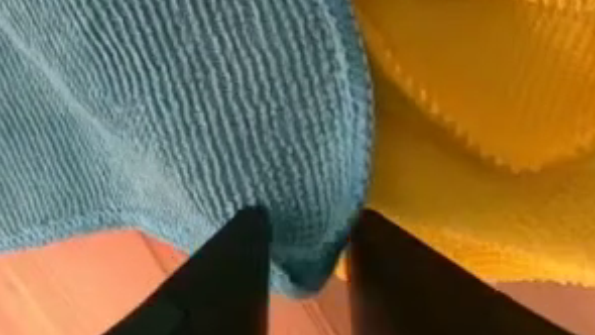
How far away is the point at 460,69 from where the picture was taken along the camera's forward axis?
4.11 inches

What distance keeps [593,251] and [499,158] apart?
0.026 m

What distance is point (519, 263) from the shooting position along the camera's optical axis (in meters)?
0.123

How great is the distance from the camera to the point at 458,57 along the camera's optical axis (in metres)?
0.104

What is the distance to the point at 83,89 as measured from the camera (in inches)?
4.57

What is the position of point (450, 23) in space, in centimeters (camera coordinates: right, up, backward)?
(2.4, 2.3, -10.3)

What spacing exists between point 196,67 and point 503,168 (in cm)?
5.3

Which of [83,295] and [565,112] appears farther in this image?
[83,295]

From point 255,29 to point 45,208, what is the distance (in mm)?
85

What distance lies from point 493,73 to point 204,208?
2.10 inches

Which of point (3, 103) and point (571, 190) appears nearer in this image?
point (571, 190)

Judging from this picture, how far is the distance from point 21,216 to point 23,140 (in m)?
0.022

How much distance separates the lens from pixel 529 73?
10.3cm

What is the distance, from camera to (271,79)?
0.346 feet

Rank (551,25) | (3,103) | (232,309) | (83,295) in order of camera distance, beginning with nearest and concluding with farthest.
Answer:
(232,309), (551,25), (3,103), (83,295)

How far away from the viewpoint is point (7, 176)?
0.514 ft

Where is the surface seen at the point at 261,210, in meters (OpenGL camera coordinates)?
(-0.006, -0.007, -0.102)

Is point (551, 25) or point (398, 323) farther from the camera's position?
point (551, 25)

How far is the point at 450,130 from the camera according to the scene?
0.351 feet

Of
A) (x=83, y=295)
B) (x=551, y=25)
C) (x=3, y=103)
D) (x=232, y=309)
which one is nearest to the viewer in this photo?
(x=232, y=309)

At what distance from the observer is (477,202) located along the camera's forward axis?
11.4 cm

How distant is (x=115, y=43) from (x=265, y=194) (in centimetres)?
3.6

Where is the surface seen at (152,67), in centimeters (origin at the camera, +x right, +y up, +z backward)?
(-2.5, 1.7, -10.9)
